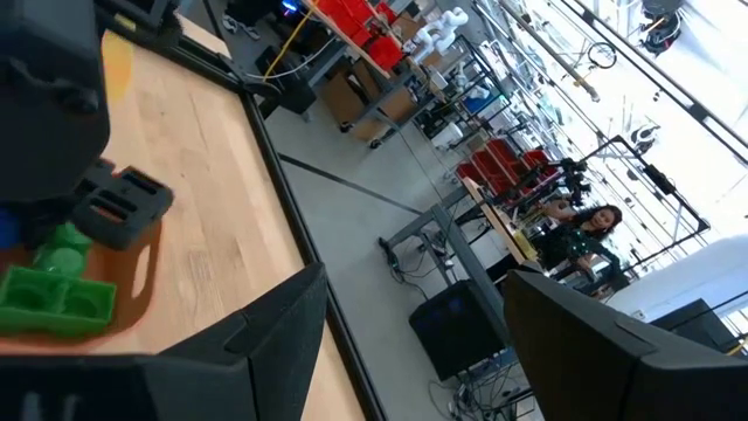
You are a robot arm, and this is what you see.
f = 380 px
How far must you still advance to be level with the green block near (53, 303)?
a) 12.1 centimetres b) 7.3 centimetres
-> a
For pointing straight at the green block near (53, 303), is the needed shift up or down in the camera frame?
a) down b) up
-> a
lateral delta fingertips to the green block near (53, 303)
a) left: 23.0 centimetres b) right: 23.0 centimetres
-> a
